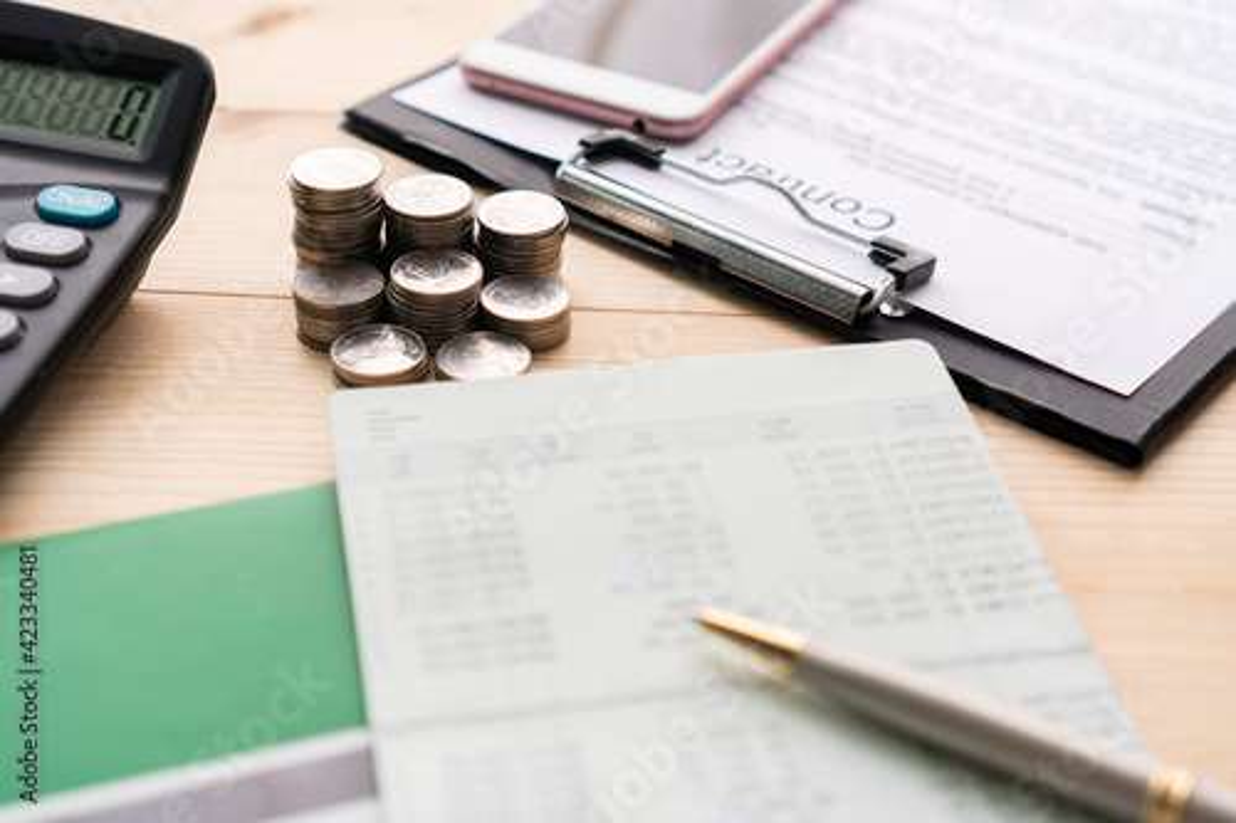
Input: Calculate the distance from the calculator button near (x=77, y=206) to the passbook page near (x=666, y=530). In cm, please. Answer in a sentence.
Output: The calculator button near (x=77, y=206) and the passbook page near (x=666, y=530) are 14.7 centimeters apart.
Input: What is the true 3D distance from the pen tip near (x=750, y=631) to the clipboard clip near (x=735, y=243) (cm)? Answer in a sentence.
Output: The actual distance between the pen tip near (x=750, y=631) and the clipboard clip near (x=735, y=243) is close to 11.7 centimeters.
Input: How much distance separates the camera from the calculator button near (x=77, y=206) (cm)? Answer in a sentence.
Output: By my estimate, the calculator button near (x=77, y=206) is 40.9 centimeters from the camera.
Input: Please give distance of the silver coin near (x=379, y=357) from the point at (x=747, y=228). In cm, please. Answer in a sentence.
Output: The point at (x=747, y=228) lies at a distance from the silver coin near (x=379, y=357) of about 9.4 centimeters.
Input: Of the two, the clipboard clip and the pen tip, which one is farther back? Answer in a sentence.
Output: Between the clipboard clip and the pen tip, the one lying at greater depth is the clipboard clip.
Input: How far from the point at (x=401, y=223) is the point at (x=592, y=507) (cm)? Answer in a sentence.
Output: The distance of the point at (x=592, y=507) from the point at (x=401, y=223) is about 8.8 centimeters.
